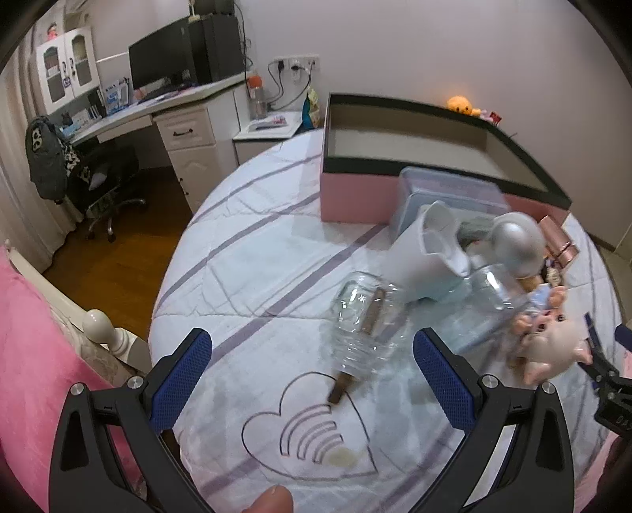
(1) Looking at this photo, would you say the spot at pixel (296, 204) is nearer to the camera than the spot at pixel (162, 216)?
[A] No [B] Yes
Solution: [B] Yes
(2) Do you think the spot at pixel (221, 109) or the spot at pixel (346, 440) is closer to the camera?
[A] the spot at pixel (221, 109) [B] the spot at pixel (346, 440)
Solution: [B] the spot at pixel (346, 440)
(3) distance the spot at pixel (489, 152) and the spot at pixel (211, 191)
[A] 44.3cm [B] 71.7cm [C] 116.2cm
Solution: [C] 116.2cm
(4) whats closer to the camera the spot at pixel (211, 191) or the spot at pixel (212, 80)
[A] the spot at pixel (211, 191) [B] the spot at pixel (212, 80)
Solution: [B] the spot at pixel (212, 80)
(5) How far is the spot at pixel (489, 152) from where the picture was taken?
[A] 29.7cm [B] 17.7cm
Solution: [A] 29.7cm
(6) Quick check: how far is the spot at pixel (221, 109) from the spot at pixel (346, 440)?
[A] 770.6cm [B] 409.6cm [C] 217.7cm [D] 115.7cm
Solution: [D] 115.7cm
